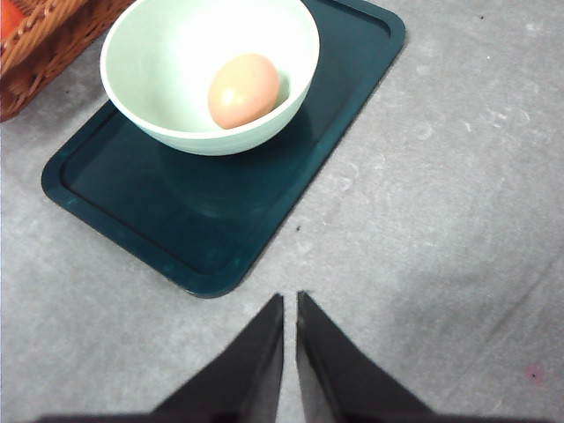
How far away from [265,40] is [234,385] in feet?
0.873

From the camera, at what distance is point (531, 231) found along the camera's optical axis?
0.257 metres

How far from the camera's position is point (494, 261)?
0.250 metres

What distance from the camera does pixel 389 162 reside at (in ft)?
0.921

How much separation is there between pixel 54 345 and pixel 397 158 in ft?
0.818

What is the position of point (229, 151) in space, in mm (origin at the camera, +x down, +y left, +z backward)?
(-37, 38, -250)

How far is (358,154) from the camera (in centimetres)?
28.4

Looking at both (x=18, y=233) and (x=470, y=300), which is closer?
(x=470, y=300)

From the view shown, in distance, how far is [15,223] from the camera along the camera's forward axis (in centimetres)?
27.0

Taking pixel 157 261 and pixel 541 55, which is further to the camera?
pixel 541 55

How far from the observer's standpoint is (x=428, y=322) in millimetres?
237

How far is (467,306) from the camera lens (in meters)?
0.240

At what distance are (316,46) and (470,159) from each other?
0.132 metres

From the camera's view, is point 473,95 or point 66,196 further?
point 473,95

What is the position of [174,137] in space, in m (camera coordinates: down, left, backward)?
(-0.042, 0.066, -0.230)

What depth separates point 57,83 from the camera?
317 mm

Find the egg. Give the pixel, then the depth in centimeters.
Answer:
(243, 90), 25.6 centimeters

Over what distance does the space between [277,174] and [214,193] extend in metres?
0.045
